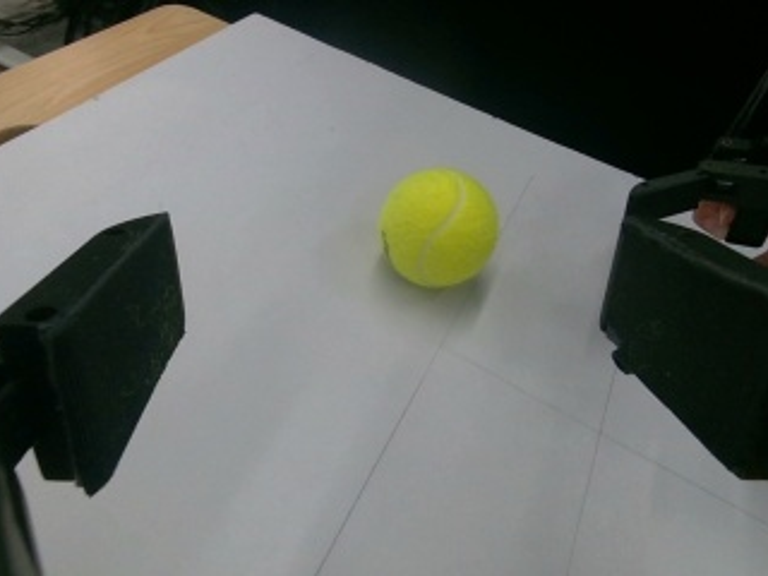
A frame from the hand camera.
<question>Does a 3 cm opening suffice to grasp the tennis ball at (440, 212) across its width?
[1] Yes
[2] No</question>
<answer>[2] No</answer>
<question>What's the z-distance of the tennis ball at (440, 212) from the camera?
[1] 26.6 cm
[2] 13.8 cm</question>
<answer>[1] 26.6 cm</answer>
